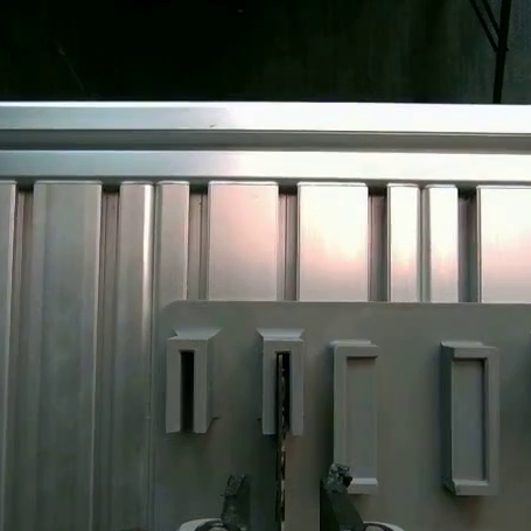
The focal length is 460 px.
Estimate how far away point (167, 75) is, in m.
1.048
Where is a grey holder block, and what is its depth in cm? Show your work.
Position in the image: (355, 376)
Opposite edges: (355, 341), (355, 493)
Size in the image = 493 - 341 = 152 px
True size ≈ 6.0 cm
Distance from the camera = focal length * true size / size in the image = 460 * 6.0 / 152 = 18.2 cm
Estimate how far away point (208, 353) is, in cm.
18.0
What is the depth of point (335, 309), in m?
0.196
